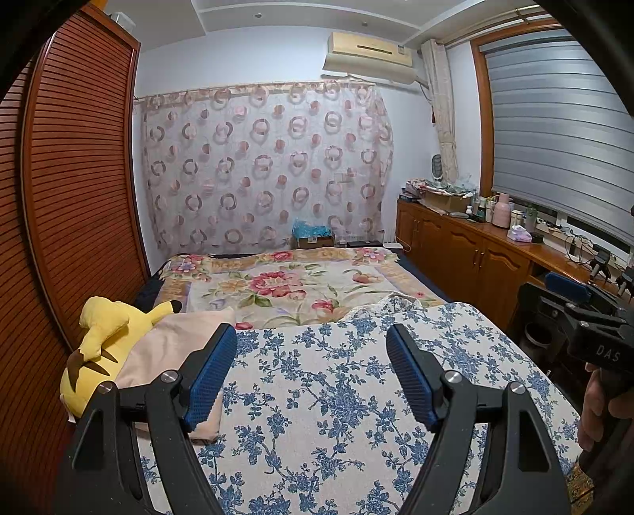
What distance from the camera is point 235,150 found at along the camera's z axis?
1.739 m

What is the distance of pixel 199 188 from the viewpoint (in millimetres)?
1793

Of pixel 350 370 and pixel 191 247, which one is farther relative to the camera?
pixel 191 247

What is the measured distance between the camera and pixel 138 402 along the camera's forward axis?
0.061 m

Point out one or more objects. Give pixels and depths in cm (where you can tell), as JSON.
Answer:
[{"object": "yellow plush toy", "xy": [103, 337]}, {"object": "blue-flowered white cloth", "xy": [337, 396], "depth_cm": 29.5}, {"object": "red-flowered blanket", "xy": [285, 285], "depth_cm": 112.1}, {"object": "beige pillow", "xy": [174, 341], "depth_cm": 31.3}]

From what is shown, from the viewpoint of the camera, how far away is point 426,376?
0.248 ft

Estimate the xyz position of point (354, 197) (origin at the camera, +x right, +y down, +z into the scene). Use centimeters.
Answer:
(37.2, -59.7, 203.4)

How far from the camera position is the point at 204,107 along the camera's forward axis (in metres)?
1.531

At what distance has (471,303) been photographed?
4.388 ft

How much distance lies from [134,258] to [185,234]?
3.221 ft

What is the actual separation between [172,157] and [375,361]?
2065 mm

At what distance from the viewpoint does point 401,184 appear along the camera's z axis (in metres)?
2.084

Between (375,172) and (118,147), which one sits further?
(375,172)

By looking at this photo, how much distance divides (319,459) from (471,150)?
2.182 meters

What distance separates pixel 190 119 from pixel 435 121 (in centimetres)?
217.3

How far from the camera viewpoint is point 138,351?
0.292 meters

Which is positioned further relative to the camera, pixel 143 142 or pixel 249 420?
pixel 143 142

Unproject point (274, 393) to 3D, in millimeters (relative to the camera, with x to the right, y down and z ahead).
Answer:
(-49, 172, 299)
